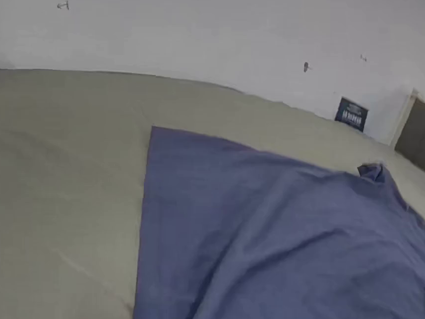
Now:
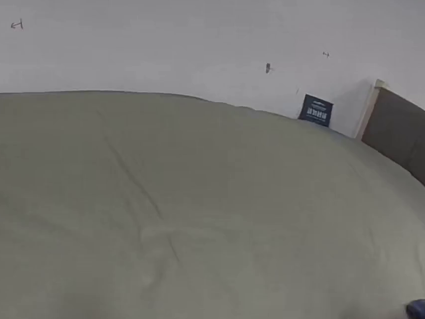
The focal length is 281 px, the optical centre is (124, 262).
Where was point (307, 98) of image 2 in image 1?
[343, 101]
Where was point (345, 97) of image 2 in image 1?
[381, 104]
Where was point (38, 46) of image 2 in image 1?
[82, 28]
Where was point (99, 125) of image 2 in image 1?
[137, 101]
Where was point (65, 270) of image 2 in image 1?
[96, 210]
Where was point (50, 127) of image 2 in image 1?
[90, 99]
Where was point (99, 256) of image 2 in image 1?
[130, 202]
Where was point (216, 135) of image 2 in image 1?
[250, 121]
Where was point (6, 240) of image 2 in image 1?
[41, 182]
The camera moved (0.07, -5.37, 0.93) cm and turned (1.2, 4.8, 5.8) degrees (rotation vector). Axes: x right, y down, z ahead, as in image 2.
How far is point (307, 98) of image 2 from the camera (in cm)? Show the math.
In image 1: (343, 101)
Lens distortion: too large to triangulate
Depth ≈ 94.0 cm
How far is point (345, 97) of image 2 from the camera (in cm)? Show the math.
In image 1: (381, 104)
Lens distortion: too large to triangulate
Depth ≈ 90.3 cm
